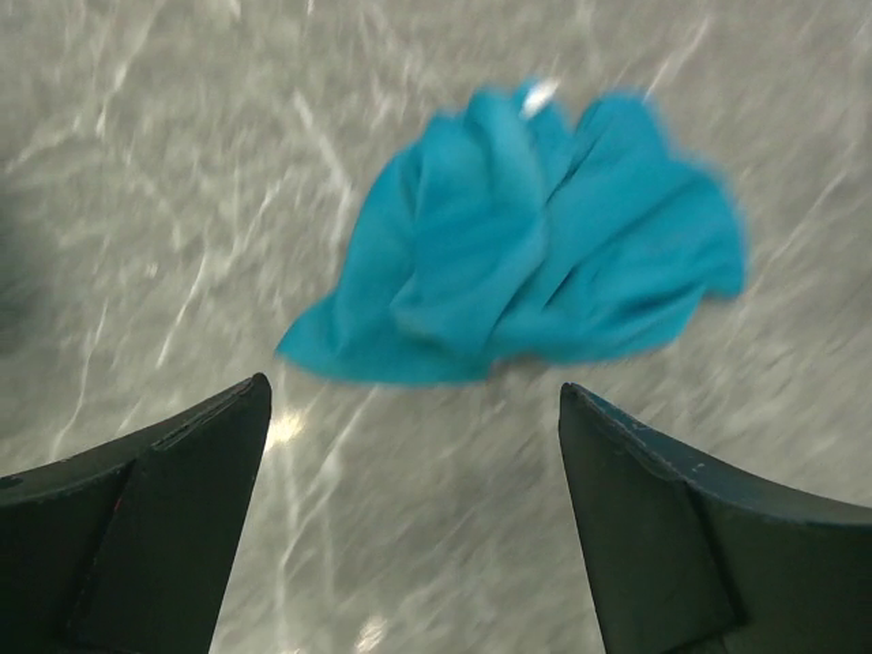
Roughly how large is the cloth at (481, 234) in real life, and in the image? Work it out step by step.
Actual size ≈ 29.9 cm
Edges: (346, 256), (728, 195)
Size in pixels = √((728 − 346)² + (256 − 195)²) = 387 px
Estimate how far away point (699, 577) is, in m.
0.071
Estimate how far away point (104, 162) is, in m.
0.374
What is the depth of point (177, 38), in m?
0.407
